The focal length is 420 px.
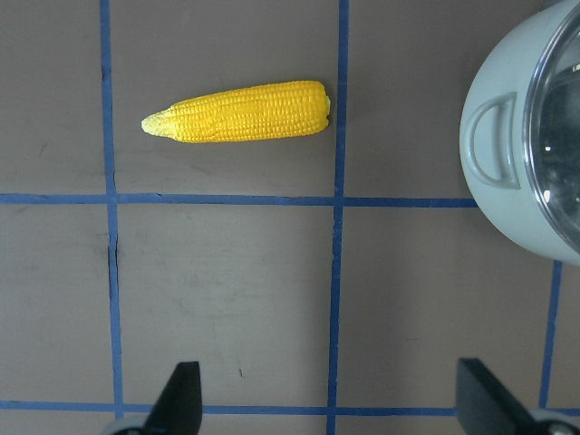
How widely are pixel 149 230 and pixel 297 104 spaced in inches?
8.08

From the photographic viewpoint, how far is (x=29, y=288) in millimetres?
453

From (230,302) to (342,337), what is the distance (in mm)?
128

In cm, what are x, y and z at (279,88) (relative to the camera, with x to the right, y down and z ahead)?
(-1.3, -12.0, 39.2)

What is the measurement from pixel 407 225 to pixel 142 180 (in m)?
0.283

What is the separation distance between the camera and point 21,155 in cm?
43.4

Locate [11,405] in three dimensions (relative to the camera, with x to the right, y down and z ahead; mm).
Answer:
(-320, 214, 471)

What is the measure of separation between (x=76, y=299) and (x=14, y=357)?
10.1 cm

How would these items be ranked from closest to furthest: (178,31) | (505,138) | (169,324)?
1. (505,138)
2. (178,31)
3. (169,324)

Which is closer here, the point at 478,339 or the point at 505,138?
the point at 505,138

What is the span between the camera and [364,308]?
458mm

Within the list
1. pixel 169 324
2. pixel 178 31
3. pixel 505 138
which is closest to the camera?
pixel 505 138

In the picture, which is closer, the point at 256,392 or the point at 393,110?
the point at 393,110

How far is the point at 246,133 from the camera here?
1.307 feet

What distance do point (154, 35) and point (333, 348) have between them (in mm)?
377

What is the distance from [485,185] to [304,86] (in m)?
0.186

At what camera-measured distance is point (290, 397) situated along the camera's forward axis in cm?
47.1

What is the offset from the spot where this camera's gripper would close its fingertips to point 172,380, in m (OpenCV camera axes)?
(-0.050, -0.008, -0.030)

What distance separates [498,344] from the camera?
0.463 meters

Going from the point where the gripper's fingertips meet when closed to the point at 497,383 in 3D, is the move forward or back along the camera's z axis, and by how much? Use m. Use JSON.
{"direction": "back", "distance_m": 0.035}

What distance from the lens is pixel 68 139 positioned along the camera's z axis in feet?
1.417

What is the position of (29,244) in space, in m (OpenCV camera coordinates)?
(-0.282, 0.029, 0.446)

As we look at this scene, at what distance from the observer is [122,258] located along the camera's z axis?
0.449 metres

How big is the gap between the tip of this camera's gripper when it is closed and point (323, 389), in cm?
33.8

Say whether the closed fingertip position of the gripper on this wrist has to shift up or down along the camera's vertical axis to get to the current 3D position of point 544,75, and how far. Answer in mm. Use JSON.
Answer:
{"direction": "up", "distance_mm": 160}

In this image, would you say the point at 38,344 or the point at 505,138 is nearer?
the point at 505,138

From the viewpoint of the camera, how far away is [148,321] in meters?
0.459
